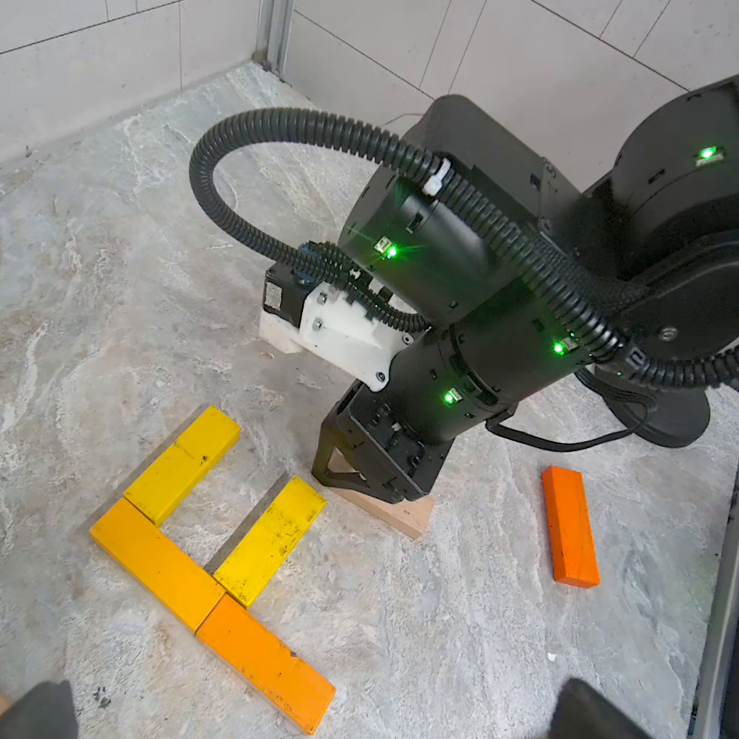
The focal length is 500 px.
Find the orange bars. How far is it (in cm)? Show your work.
Location: (265, 665)
Edge pixels: (210, 613), (325, 714)
Size in the image = √((325 − 210)² + (714 − 613)²) = 153 px
True size ≈ 8.7 cm
Distance = focal length × true size ÷ size in the image = 500 × 8.7 ÷ 153 = 28.4 cm
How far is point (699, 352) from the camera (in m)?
0.18
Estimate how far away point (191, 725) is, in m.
0.28
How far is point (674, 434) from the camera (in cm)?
47.3
